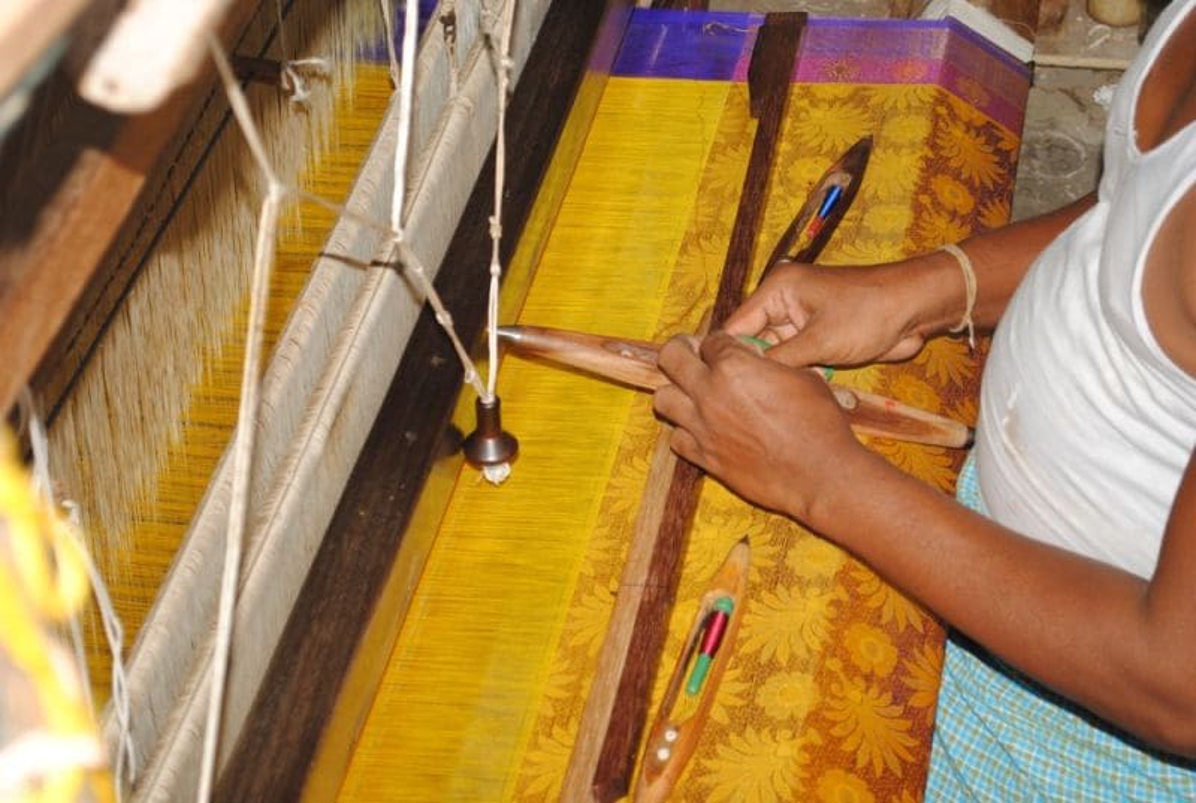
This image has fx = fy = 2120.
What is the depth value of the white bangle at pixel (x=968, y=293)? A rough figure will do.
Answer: The camera sees the white bangle at pixel (x=968, y=293) at a depth of 126 cm.
